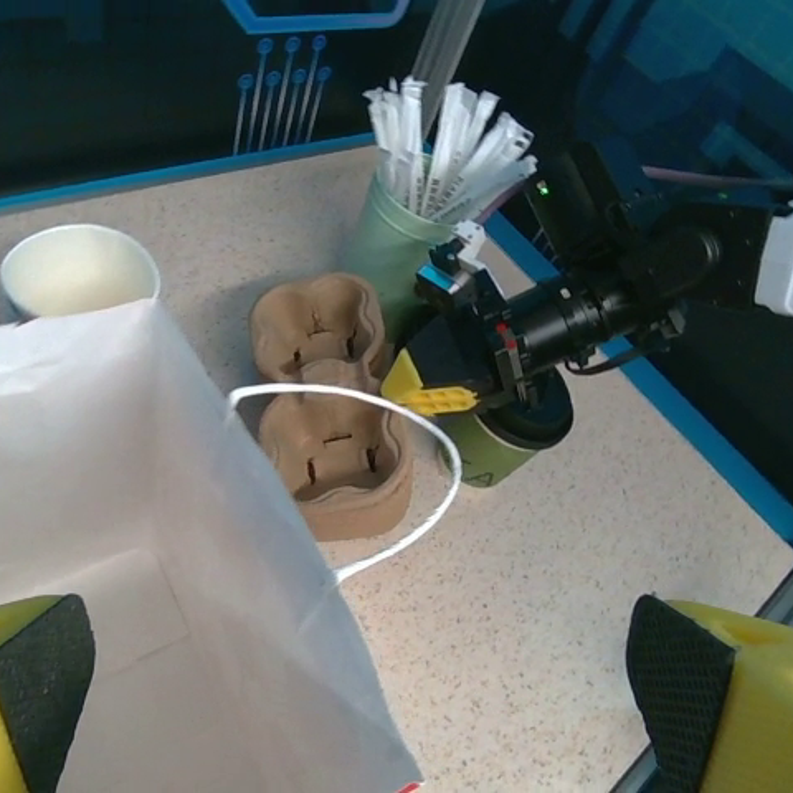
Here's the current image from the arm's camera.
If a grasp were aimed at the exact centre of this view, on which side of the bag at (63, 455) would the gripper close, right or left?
Right.
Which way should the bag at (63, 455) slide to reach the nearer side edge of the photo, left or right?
Left.
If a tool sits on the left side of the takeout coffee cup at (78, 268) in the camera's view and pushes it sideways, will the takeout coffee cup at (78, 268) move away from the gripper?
No.
